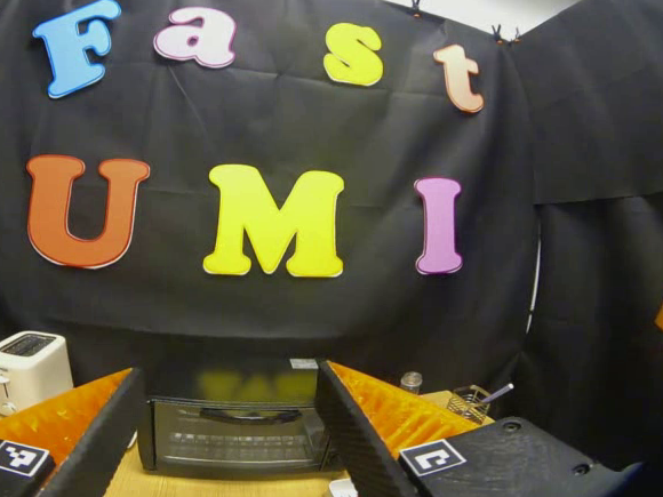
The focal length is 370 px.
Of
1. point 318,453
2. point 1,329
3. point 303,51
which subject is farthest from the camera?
point 303,51

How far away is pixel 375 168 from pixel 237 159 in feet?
1.151

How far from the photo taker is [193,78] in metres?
0.762

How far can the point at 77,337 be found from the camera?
0.664m

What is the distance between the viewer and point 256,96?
2.684ft

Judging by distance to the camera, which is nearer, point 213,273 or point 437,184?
point 213,273

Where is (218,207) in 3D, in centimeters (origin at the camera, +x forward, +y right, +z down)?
(78.9, -25.2, -10.5)

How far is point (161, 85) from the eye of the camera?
29.10 inches

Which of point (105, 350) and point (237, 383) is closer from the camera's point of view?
point (237, 383)

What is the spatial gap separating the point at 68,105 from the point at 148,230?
424 mm

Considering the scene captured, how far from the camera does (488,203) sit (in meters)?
0.997

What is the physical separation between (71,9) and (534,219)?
155.6 cm

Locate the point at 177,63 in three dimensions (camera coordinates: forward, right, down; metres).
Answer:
(0.746, -0.362, -0.531)

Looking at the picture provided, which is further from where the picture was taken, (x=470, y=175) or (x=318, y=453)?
(x=470, y=175)

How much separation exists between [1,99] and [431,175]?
115.9 cm

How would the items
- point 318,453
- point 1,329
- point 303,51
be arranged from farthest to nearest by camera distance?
point 303,51 → point 1,329 → point 318,453

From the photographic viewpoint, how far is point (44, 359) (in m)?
0.475

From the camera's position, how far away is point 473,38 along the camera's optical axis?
1028 mm

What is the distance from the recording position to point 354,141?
90.5 centimetres

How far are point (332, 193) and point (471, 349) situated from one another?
0.657 metres

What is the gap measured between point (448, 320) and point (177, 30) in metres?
1.151

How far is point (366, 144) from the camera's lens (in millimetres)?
913

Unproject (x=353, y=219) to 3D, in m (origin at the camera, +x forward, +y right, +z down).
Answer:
(0.886, 0.056, -0.077)
